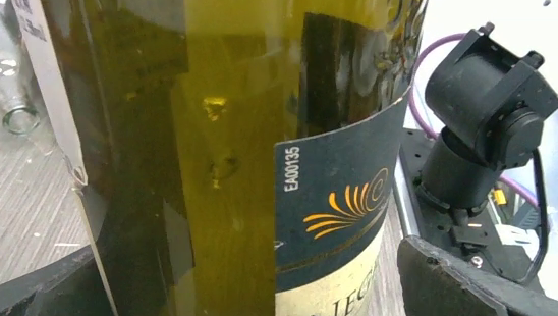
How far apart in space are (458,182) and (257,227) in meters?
0.346

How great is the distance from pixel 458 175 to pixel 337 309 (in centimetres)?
32.1

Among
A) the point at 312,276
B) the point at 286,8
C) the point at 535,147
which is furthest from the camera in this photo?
the point at 535,147

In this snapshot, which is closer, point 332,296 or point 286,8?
point 286,8

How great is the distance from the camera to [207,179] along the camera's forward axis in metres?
0.069

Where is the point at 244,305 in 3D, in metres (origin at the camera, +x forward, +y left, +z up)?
(0.082, 0.007, -0.028)

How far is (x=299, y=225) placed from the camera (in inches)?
2.97

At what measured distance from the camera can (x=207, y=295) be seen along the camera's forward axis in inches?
3.17

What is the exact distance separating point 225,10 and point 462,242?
358mm

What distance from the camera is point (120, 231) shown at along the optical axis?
0.078 meters

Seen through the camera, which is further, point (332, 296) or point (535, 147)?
point (535, 147)

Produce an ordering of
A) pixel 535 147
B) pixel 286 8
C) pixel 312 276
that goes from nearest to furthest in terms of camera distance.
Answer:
1. pixel 286 8
2. pixel 312 276
3. pixel 535 147

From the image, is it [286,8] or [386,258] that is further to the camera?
[386,258]

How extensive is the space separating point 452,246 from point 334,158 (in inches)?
13.10

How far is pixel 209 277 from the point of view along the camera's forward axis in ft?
0.258

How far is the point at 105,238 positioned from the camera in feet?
0.269

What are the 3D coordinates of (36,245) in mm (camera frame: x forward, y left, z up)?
(313, 177, -63)

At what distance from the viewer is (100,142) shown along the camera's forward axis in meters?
0.069

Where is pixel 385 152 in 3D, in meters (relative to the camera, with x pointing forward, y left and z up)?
(0.080, -0.019, 0.001)

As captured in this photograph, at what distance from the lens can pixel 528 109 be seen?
316 mm

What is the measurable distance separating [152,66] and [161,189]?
2.0 centimetres

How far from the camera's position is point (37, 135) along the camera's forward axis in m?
0.405
